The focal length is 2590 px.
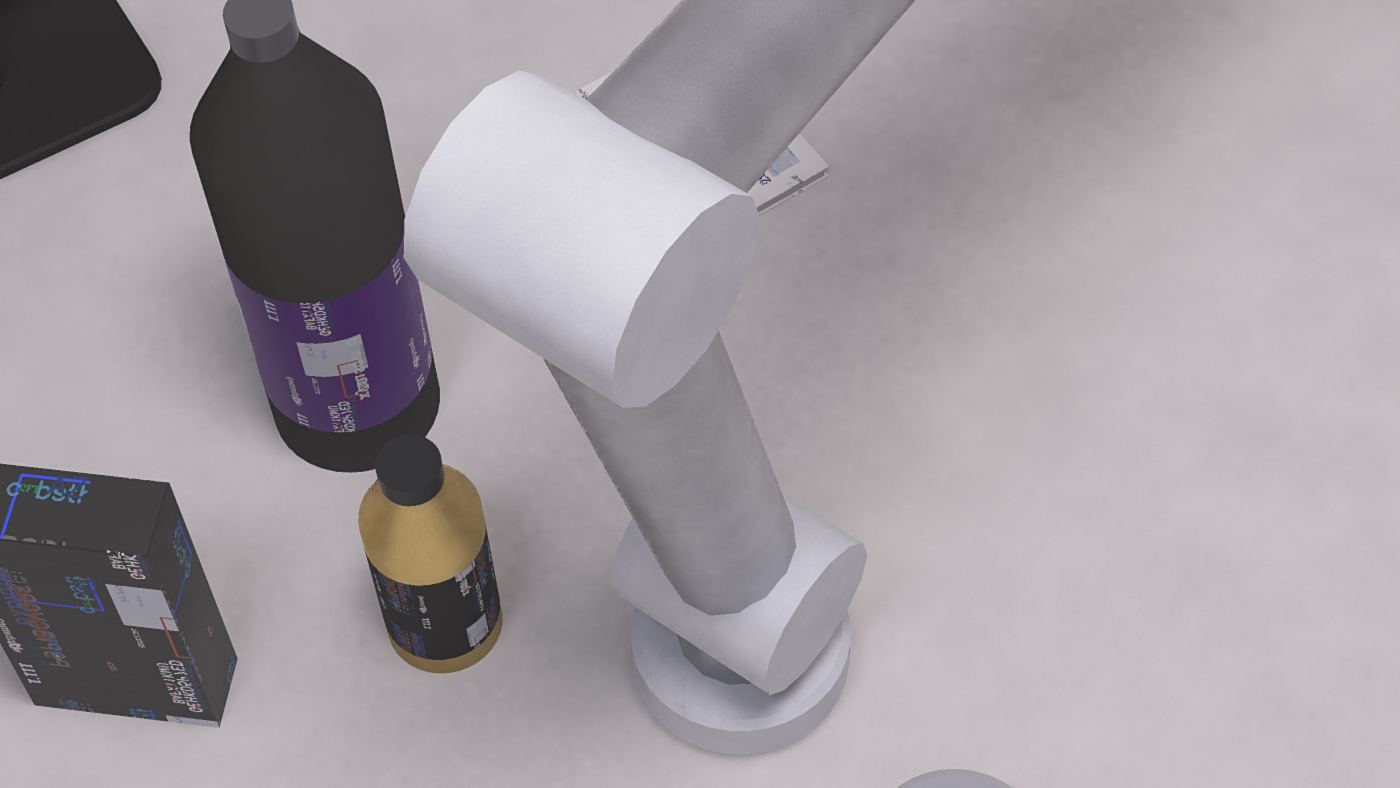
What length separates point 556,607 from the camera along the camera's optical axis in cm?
129.5

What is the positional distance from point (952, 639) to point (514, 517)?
0.759 ft

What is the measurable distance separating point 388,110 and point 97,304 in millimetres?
198

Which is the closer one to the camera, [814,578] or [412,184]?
[814,578]

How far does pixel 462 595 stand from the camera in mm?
1219

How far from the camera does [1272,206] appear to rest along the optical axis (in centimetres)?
141.7

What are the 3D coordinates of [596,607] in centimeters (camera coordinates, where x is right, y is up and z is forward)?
(-5.2, -10.7, 129.5)

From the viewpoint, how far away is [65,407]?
1.36 meters

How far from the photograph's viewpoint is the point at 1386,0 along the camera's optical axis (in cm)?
149.3

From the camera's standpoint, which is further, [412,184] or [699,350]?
[412,184]

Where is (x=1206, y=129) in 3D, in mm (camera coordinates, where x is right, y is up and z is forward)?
(283, 148, 1446)

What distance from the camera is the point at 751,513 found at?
1.07 m

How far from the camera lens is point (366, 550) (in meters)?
1.20

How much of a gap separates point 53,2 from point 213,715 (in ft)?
1.57

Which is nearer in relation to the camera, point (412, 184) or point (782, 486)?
point (782, 486)

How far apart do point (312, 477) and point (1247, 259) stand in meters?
0.51

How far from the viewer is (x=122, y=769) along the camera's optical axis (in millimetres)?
1253
